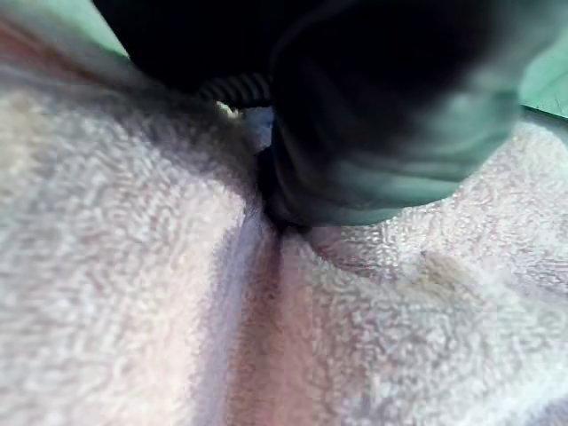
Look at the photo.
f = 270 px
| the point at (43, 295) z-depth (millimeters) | 64 |
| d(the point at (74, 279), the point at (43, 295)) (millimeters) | 7 |
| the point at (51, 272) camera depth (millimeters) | 69 |
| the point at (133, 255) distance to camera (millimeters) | 77 |
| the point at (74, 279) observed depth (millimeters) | 70 |
